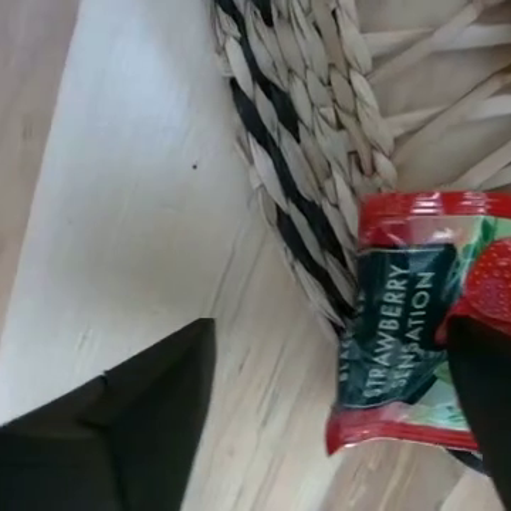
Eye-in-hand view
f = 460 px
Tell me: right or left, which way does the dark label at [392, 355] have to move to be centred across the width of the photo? left
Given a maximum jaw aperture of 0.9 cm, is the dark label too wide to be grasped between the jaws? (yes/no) Yes
